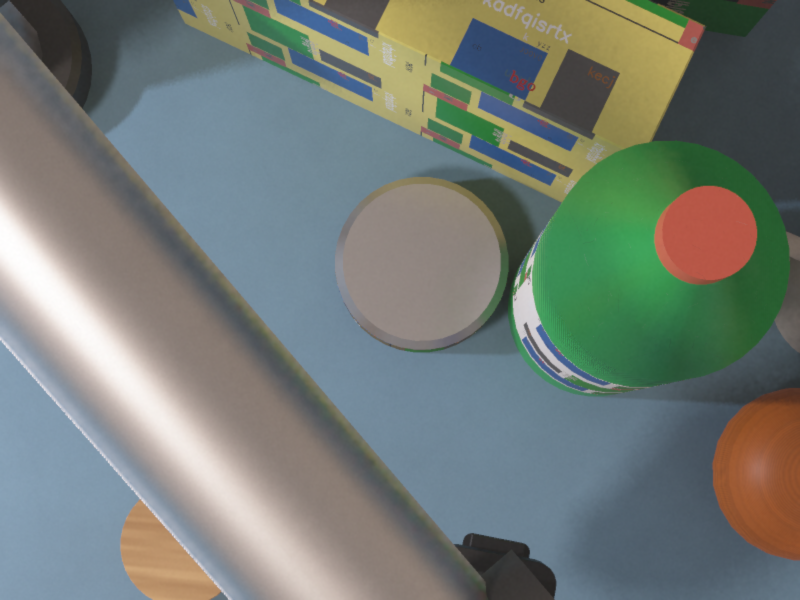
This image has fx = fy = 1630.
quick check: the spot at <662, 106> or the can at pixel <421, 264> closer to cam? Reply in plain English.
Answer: Comparing the spot at <662, 106> and the can at pixel <421, 264>, the smaller distance from the camera belongs to the spot at <662, 106>.
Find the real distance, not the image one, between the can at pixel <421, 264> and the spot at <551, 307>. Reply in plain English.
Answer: The can at pixel <421, 264> and the spot at <551, 307> sit about 18.4 cm from each other.
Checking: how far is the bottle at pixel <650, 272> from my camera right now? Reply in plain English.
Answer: The bottle at pixel <650, 272> is at a depth of 54.3 cm.
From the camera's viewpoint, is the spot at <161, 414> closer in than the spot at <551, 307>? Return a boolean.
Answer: True
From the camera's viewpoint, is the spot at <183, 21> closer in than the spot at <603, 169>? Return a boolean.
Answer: False
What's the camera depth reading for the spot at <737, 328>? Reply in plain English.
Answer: The spot at <737, 328> appears at a camera distance of 57.2 cm.
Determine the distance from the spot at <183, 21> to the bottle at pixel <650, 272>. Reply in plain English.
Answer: Between the spot at <183, 21> and the bottle at pixel <650, 272>, the distance is 37.8 cm.
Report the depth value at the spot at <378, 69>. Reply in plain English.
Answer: From the viewpoint of this photo, the spot at <378, 69> is 72.6 cm away.
